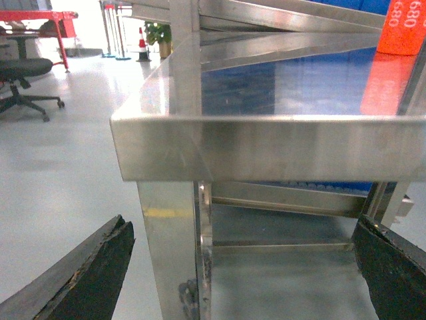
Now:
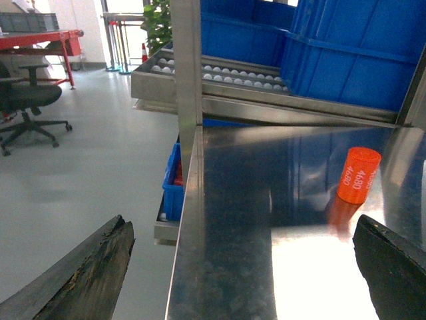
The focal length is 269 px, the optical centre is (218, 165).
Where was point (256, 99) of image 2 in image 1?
[264, 1]
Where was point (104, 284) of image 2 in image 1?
on the gripper
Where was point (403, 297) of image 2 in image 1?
on the gripper
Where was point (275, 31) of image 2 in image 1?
out of view
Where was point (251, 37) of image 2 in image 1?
out of view
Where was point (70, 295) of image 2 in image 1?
on the gripper
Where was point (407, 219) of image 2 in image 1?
out of view
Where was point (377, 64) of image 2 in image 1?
out of view
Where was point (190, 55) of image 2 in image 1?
out of view
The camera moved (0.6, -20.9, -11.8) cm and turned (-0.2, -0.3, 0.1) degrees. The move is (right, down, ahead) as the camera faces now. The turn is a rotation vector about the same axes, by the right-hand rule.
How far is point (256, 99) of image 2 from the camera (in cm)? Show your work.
Same point in image 1: (264, 1)
Lens distortion: small
Corrected for the turn = (264, 1) rotated by (0.2, 0.3, -0.1) degrees = (265, -1)
Shift in y = -1 - 99 = -100 px
Pixels from centre = -1 - 165 = -166 px
Depth = (focal length × move down - pixels from centre × move ahead) / shift = (269 × (-20.9) - (-166) × (-11.8)) / (-100) = (-5622.1 - 1958.8) / (-100) = -7580.9 / (-100) = 75.8 cm
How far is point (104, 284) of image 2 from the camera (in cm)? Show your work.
Same point in image 1: it moves with the camera, so can't triangulate
Depth ≈ 8.1 cm
